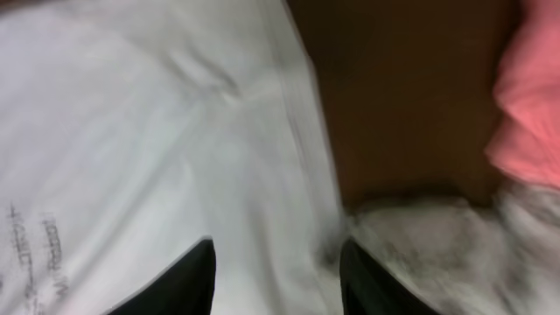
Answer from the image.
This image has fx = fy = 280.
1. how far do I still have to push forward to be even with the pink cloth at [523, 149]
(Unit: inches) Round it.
About 7 in along the axis.
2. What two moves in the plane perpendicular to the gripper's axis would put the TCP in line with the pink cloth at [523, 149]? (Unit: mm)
Move 224 mm right and 29 mm down.
